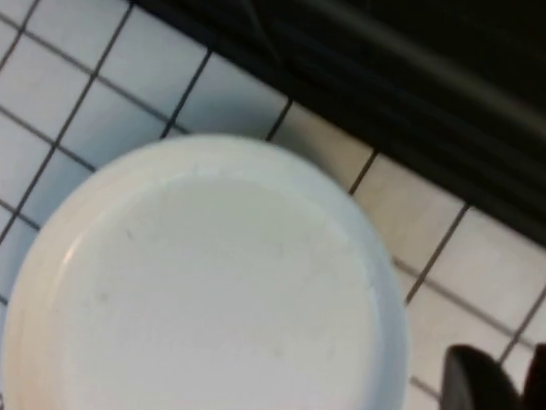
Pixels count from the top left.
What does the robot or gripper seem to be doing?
Possibly handling a plate
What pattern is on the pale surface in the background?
It has a grid of dark lines that form squares.
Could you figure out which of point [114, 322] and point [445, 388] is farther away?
point [114, 322]
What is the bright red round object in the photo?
The round object is not red; it is white and looks like a plate.
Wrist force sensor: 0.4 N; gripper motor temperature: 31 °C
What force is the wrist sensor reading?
The wrist force sensor reads 0.4 N.
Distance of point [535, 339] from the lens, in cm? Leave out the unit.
30.5
